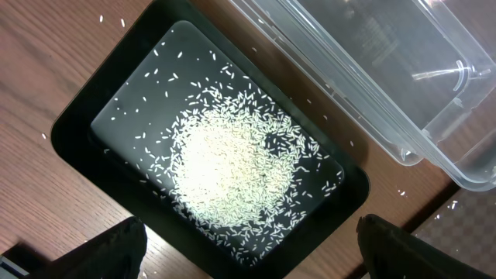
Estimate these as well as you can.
| forward distance from the jaw tips along the tool axis to the black tray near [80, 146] | 0.16m |
| the black tray side relative to gripper (left/right) | Left |
